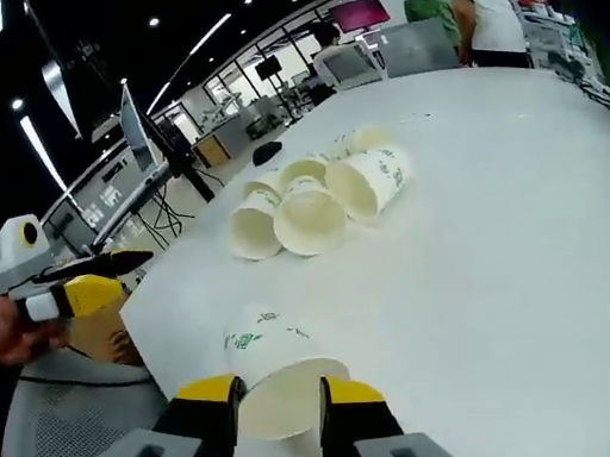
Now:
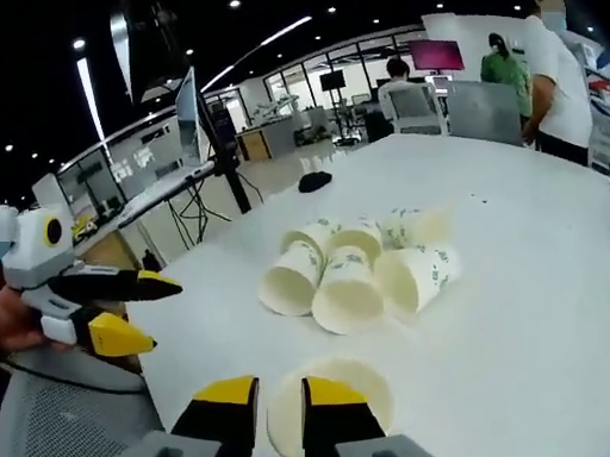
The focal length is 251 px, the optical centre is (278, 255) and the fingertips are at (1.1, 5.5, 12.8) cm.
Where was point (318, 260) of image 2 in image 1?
[276, 200]
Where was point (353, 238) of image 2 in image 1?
[301, 169]
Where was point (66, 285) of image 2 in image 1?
[47, 277]
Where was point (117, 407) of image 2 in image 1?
[124, 397]
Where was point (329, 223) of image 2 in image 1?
[279, 168]
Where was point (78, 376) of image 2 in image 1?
[83, 376]
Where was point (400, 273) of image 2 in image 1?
[349, 176]
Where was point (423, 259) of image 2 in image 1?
[368, 158]
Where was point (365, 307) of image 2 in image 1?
[328, 221]
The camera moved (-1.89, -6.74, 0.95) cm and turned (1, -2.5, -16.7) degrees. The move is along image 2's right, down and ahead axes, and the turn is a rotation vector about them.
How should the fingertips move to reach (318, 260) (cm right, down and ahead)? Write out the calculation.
Same point in image 1: (276, 200)
Lens distortion: small
Without the rotation = (276, 200) rotated by (-1, 2.5, 16.7) degrees = (302, 208)
Shift in y = 208 - 260 = -52 px
Pixels from centre = 208 - 255 = -47 px
Depth = (focal length · move down - pixels from centre · move ahead) / shift = (251 · (-6.74) - (-47) · 0.95) / (-52) = (-1691.74 - (-44.65)) / (-52) = -1647.09 / (-52) = 31.7 cm
Right of the camera ≈ 5.2 cm
Down from the camera ≈ 0.6 cm
Offset = (right, down, depth) - fingertips = (5.2, 0.6, 31.7) - (1.1, 5.5, 12.8) = (4.1, -4.9, 18.9) cm
Would closing now pinch that exact spot? no
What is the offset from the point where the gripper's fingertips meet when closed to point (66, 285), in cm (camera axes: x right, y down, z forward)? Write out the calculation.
Same point in image 1: (47, 277)
Lens distortion: too large to triangulate
Estimated depth ≈ 17.8 cm
Right of the camera ≈ -20.6 cm
Down from the camera ≈ 2.9 cm
Offset = (right, down, depth) - fingertips = (-20.6, 2.9, 17.8) - (1.1, 5.5, 12.8) = (-21.7, -2.6, 5.0) cm
Would closing now pinch that exact spot? no
